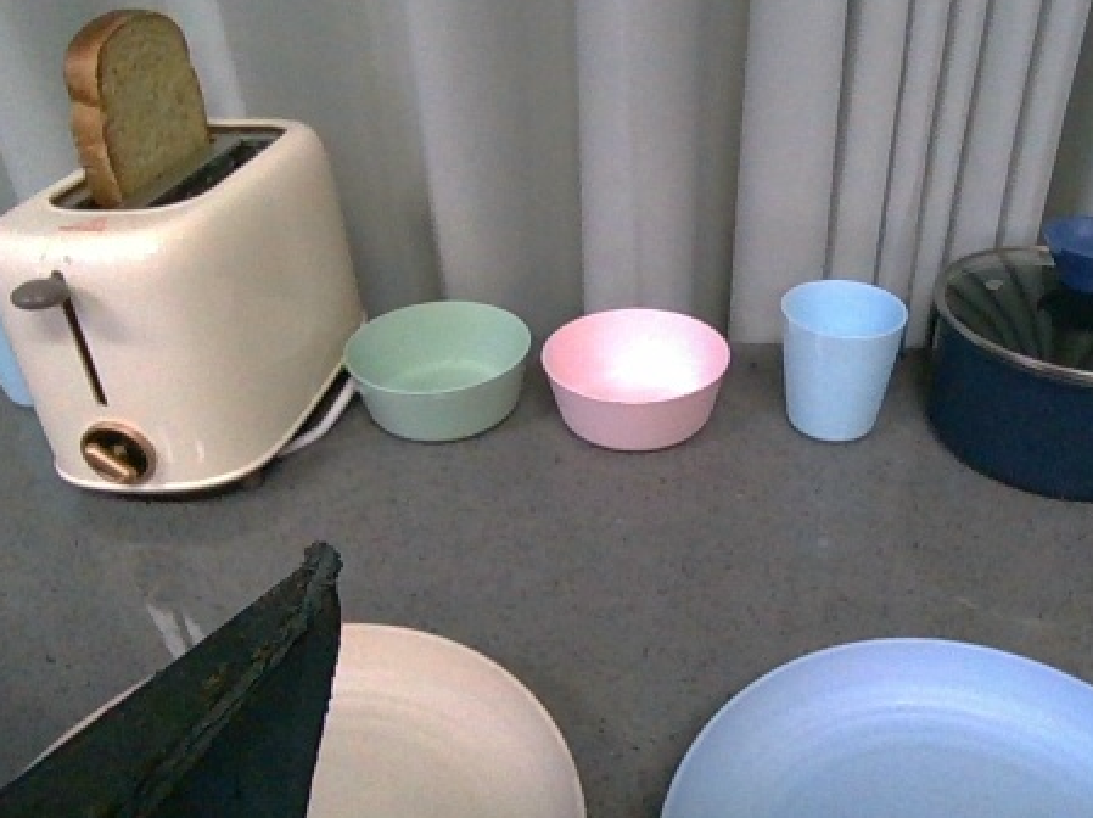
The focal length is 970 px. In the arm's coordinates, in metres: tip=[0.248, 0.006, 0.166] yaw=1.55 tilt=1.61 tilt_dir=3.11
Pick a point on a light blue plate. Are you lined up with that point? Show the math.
Light blue plate: at (892, 790)
Going straight down, the gripper lands: below the image
Offset right in the image ~ 0.080 m
Offset up in the image ~ 0.186 m
Image right, in the arm's axes = (cos(yaw), sin(yaw)) = (cos(1.55), sin(1.55)) = (0.021, 1.000)
Image up, in the arm's axes = (-sin(yaw), cos(yaw)) = (-1.000, 0.021)
Move = offset right * image right + offset up * image up = 0.080 * (0.021, 1.000) + 0.186 * (-1.000, 0.021) = (-0.184, 0.084) m
Goal = tip + move = (0.248, 0.006) + (-0.184, 0.084) = (0.064, 0.090) m
Length of the move = sqrt((-0.184)**2 + 0.084**2) = 0.202 m
Lined up (within 0.02 m)? 0.202 >= 0.02, so no
